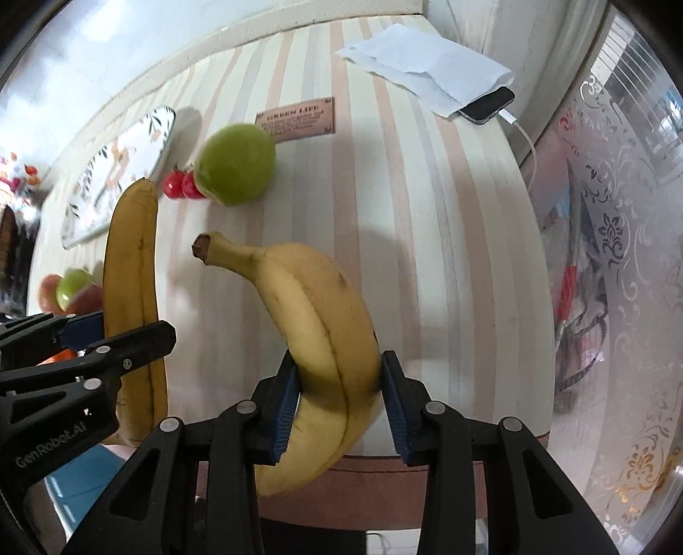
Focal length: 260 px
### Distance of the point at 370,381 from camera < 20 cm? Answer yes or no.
yes

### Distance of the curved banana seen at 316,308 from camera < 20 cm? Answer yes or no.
yes

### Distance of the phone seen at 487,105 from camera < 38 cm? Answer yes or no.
yes

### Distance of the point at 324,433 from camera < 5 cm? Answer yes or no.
no

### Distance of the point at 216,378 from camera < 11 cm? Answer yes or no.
no

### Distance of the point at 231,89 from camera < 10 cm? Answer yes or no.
no

